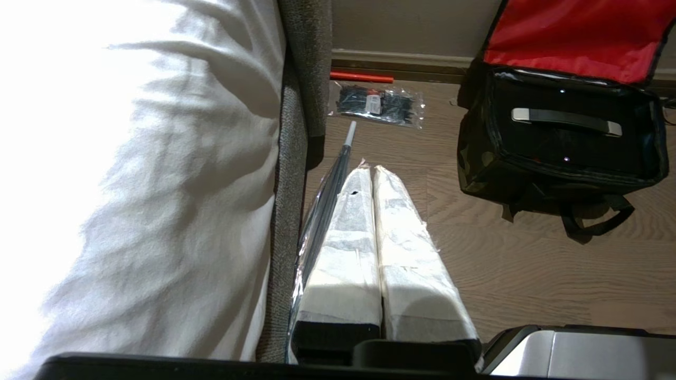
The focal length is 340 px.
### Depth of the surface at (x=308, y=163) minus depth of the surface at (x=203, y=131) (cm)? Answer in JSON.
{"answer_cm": 58.1}

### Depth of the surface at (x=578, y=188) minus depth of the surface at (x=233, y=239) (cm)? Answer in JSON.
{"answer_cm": 35.9}

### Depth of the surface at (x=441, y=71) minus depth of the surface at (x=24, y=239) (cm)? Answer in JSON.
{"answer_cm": 69.3}

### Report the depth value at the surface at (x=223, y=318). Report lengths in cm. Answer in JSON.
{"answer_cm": 22.8}

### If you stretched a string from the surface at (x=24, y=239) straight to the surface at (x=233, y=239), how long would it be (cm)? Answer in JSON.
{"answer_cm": 13.9}

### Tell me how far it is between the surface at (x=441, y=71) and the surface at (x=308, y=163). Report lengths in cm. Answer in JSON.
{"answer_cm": 39.7}

